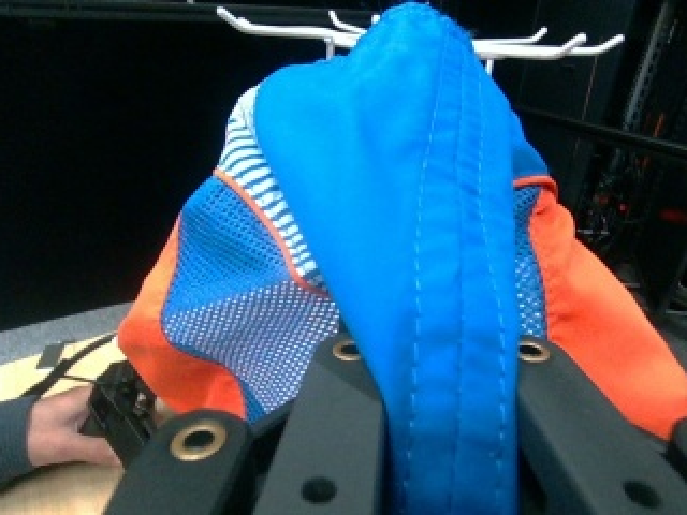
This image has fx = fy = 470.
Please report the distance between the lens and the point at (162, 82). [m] 1.21
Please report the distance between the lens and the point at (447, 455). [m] 0.07
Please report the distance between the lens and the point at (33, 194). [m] 1.21
